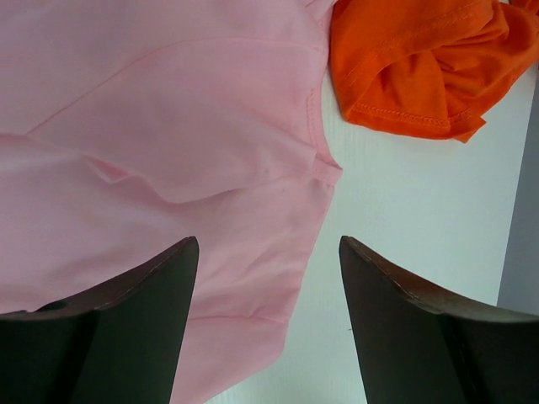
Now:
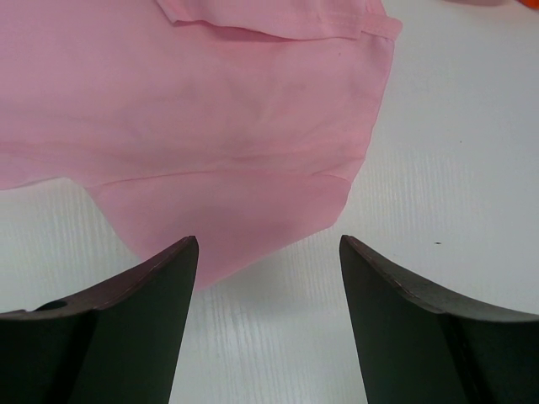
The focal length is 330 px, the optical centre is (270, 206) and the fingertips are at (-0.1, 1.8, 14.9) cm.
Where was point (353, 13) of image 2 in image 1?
[299, 162]
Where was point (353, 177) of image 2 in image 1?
[290, 313]
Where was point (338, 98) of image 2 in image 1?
[279, 235]
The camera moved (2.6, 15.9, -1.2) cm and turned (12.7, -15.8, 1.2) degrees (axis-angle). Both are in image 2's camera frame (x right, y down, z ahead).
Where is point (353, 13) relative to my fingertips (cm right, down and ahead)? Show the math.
In image 1: (299, 162)
Lens distortion: small
Without the rotation = (299, 162) rotated by (-12.7, 15.8, -1.2) degrees = (395, 234)
Shift in y = 234 - 13 = 221 px
Pixels from centre = 234 - 206 = 28 px
Depth = (focal length * move down - pixels from centre * move ahead) / shift = (330 * 15.9 - 28 * (-1.2)) / 221 = (5247 - (-33.6)) / 221 = 5280.6 / 221 = 23.9 cm
Right of the camera ≈ 6.1 cm
Down from the camera ≈ -14.1 cm
From the fingertips = (right, down, depth) - fingertips = (6.1, -14.1, 23.9) - (-0.1, 1.8, 14.9) = (6.2, -15.9, 9.0) cm
Between the fingers? no
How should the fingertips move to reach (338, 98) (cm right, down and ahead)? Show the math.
In image 1: (279, 235)
Lens distortion: small
Without the rotation = (279, 235) rotated by (-12.7, 15.8, -1.2) degrees = (378, 314)
Shift in y = 314 - 98 = 216 px
Pixels from centre = 314 - 206 = 108 px
Depth = (focal length * move down - pixels from centre * move ahead) / shift = (330 * 15.9 - 108 * (-1.2)) / 216 = (5247 - (-129.6)) / 216 = 5376.6 / 216 = 24.9 cm
Right of the camera = (x - centre x) * depth / focal length = (338 - 270) * 24.9 / 330 = 5.1 cm
Down from the camera = (y - centre y) * depth / focal length = (98 - 206) * 24.9 / 330 = -8.1 cm
From the fingertips = (right, down, depth) - fingertips = (5.1, -8.1, 24.9) - (-0.1, 1.8, 14.9) = (5.2, -9.9, 10.0) cm
Between the fingers? no
